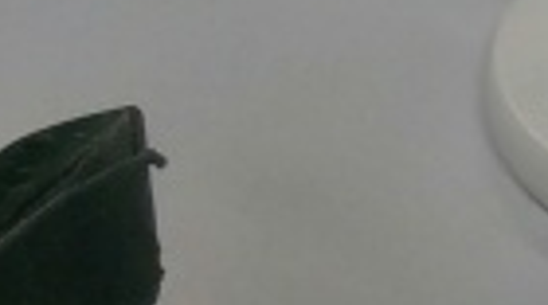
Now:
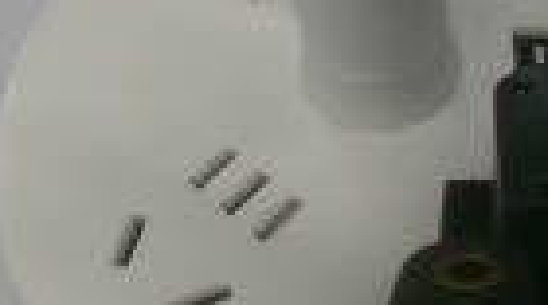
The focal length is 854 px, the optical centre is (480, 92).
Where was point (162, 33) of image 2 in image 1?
out of view
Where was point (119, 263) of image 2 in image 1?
out of view
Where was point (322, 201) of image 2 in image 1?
out of view
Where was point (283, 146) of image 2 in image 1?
out of view
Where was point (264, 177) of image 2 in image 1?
out of view
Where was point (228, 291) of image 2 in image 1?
out of view
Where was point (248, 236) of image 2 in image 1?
out of view
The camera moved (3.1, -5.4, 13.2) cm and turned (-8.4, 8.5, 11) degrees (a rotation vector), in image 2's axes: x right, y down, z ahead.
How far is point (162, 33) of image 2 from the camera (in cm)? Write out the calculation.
Match in image 1: out of view, so can't triangulate
Depth: about 13.4 cm
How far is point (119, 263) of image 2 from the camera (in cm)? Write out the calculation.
Match in image 1: out of view, so can't triangulate
Depth: about 11.1 cm
